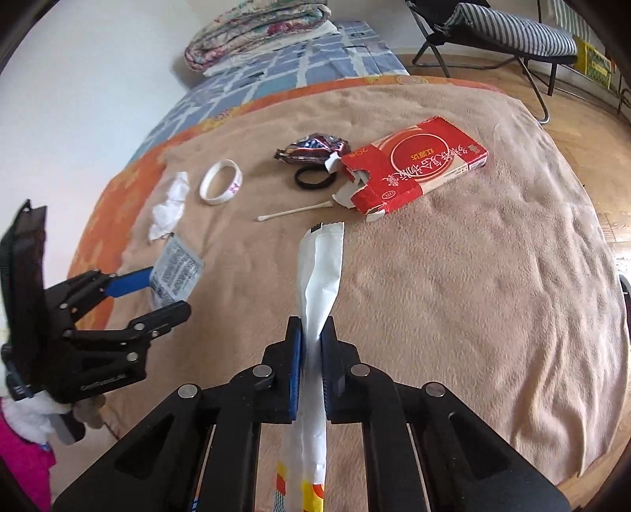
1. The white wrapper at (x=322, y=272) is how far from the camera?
I'd estimate 11.3 cm.
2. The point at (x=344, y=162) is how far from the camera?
I'd estimate 20.9 cm.
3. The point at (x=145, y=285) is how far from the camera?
I'd estimate 19.2 cm.
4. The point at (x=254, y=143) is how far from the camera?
I'd estimate 30.0 cm.
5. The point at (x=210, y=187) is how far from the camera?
I'd estimate 28.4 cm.
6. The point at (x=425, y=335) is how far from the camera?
I'd estimate 14.6 cm.
